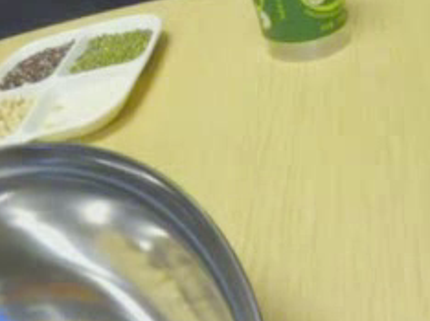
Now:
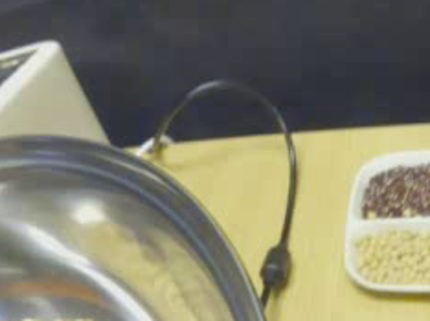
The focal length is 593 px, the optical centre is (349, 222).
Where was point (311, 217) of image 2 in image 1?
out of view
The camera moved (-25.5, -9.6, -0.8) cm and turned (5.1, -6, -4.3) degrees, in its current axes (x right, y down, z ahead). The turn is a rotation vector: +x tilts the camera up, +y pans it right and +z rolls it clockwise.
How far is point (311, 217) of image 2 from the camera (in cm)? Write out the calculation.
In image 1: out of view, so can't triangulate
Depth ~ 49.6 cm
